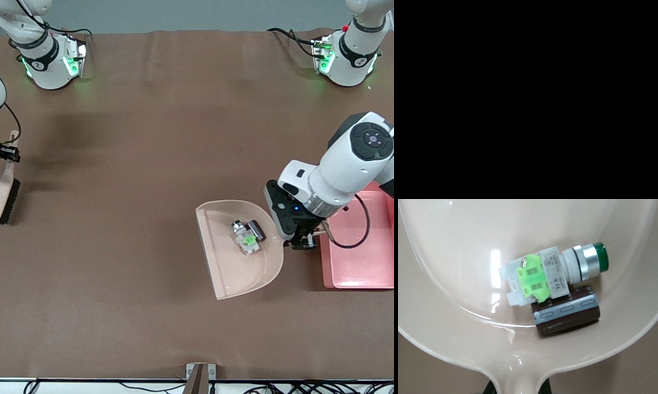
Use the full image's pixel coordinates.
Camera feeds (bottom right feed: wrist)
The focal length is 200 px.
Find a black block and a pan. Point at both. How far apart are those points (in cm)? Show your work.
Black block: at (567, 313), depth: about 17.8 cm
Pan: at (443, 269), depth: about 18.0 cm
Gap in the image plane: about 11.9 cm
Depth gap = 18.0 - 17.8 = 0.2 cm
Straight-line distance = sqrt(gap in the image plane^2 + depth gap^2) = sqrt(11.9^2 + 0.2^2) = 11.9 cm
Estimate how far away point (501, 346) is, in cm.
16.8
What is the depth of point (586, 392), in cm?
35.0
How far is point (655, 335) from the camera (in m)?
0.340
